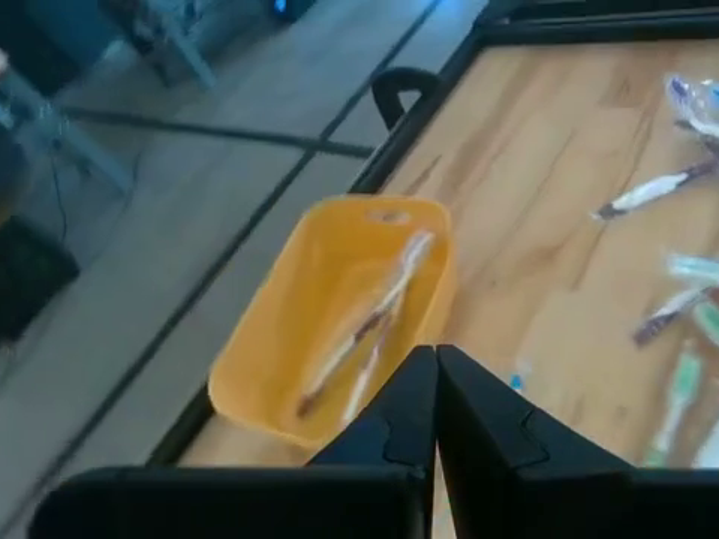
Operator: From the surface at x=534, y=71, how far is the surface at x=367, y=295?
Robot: 0.338 metres
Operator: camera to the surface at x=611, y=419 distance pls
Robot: 0.299 metres
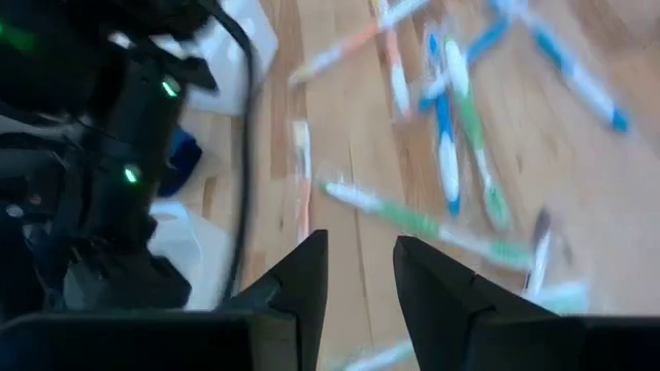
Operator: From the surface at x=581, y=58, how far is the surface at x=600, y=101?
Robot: 0.049 metres
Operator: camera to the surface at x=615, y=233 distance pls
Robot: 0.224 metres
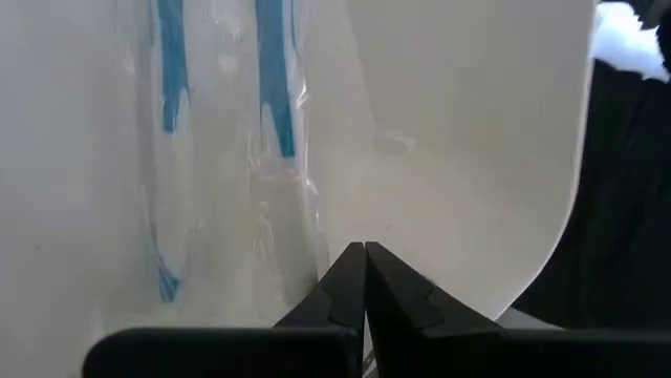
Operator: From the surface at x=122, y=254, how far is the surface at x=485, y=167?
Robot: 0.159 metres
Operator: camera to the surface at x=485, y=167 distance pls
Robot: 0.167 metres
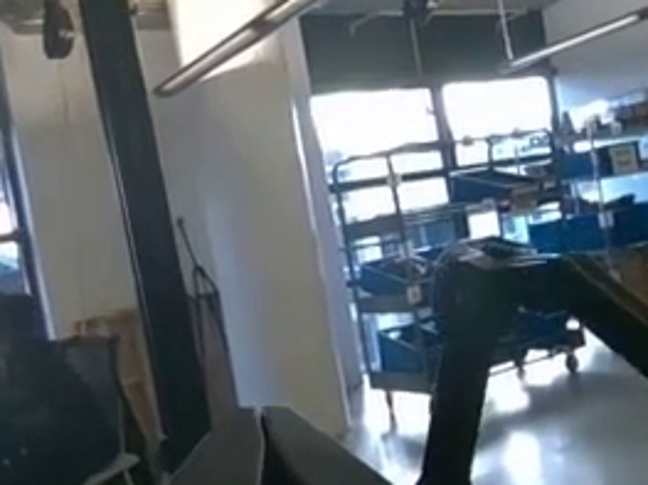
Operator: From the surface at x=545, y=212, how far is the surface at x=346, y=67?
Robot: 1.712 metres
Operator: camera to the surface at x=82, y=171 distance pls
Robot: 4.618 metres
